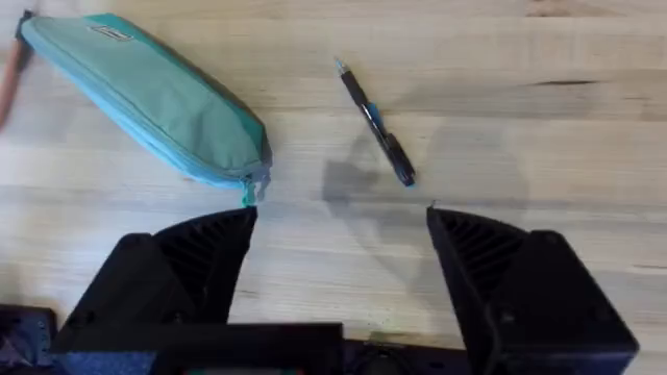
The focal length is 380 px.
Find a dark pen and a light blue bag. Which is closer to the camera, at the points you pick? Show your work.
Dark pen: pixel (388, 141), depth ≈ 37.5 cm
Light blue bag: pixel (174, 113), depth ≈ 32.4 cm
Compare the depths: 32.4 < 37.5
Closer to the camera: light blue bag
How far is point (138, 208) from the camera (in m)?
0.43
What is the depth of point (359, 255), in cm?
40.5
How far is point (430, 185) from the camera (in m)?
0.39
